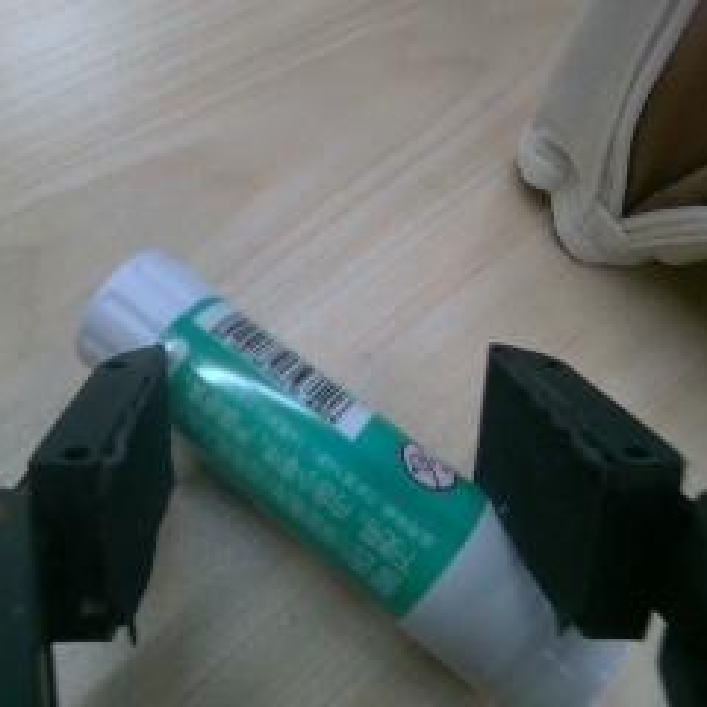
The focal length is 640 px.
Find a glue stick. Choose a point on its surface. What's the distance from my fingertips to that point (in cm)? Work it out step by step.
Where the fingertips would meet: at (319, 396), depth ≈ 11.4 cm
Glue stick: at (393, 516), depth ≈ 10.1 cm
Ahead = object depth - fingertip depth = 10.1 - 11.4 = -1.3 cm
Right of the fingertips ≈ 1.1 cm
Down from the fingertips ≈ 1.8 cm
Distance = √(ahead² + right² + down²) = √((-1.3)² + 1.1² + 1.8²) = 2.5 cm
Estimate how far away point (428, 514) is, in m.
0.10
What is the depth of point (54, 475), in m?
0.07
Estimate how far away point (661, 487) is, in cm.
6.6
